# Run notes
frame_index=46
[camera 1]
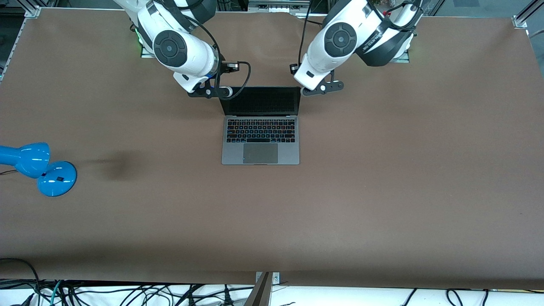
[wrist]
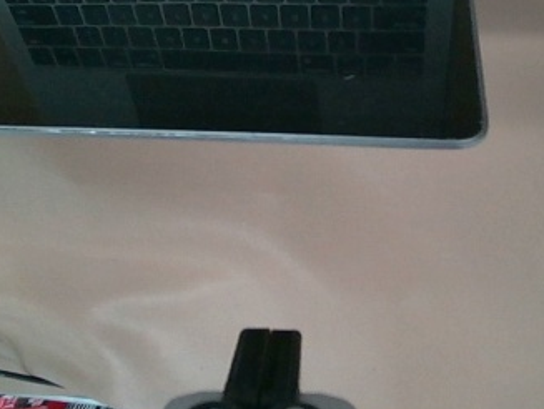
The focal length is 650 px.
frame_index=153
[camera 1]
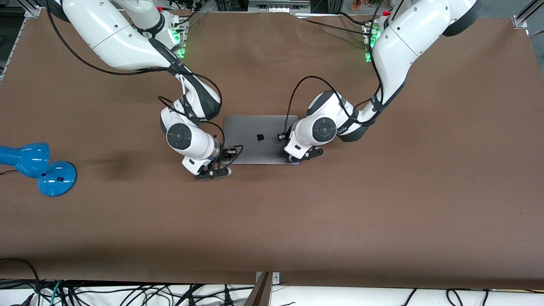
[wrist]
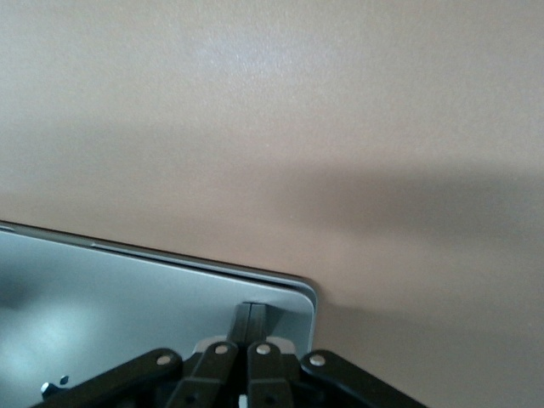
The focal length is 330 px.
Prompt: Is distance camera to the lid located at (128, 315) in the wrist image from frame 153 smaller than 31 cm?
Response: Yep.

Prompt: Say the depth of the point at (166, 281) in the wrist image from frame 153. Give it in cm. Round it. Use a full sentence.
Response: The camera is separated from the point at (166, 281) in the wrist image from frame 153 by 18 cm.

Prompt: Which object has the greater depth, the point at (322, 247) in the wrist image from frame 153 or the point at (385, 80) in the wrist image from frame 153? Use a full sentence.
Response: As for the point at (322, 247) in the wrist image from frame 153 and the point at (385, 80) in the wrist image from frame 153, the farther away is the point at (322, 247) in the wrist image from frame 153.

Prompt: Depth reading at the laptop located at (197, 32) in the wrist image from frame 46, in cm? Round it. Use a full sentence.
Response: Measured from the camera, the laptop located at (197, 32) in the wrist image from frame 46 is 25 cm away.

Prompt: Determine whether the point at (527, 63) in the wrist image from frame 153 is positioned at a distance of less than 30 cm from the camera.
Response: Yep.

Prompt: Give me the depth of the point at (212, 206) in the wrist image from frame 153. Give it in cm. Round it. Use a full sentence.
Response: The point at (212, 206) in the wrist image from frame 153 appears at a camera distance of 17 cm.

